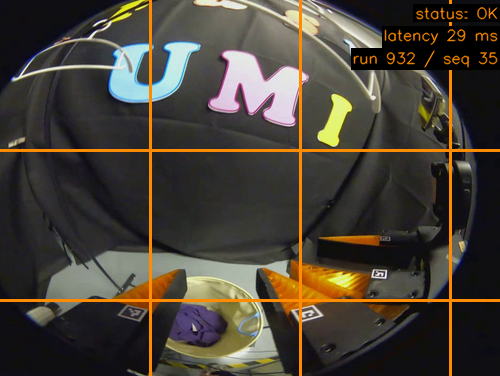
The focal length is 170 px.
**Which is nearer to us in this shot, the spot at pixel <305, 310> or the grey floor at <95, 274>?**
The spot at pixel <305, 310> is the nearer one.

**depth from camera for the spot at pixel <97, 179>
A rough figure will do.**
Depth: 43 cm.

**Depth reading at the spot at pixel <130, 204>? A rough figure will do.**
About 53 cm from the camera.

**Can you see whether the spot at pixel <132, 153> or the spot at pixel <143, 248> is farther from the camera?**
The more distant is the spot at pixel <143, 248>.

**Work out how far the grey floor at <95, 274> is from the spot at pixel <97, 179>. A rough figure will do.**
It's about 64 cm.

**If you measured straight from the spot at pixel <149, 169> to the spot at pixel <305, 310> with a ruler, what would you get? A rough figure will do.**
Best guess: 57 cm.

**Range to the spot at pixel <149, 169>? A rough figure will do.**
Depth: 48 cm.

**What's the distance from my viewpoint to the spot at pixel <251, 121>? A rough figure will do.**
Depth: 49 cm.

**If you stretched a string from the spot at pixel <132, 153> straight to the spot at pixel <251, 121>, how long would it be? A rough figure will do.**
About 39 cm.

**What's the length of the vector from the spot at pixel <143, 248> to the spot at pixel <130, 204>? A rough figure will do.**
Roughly 37 cm in a straight line.

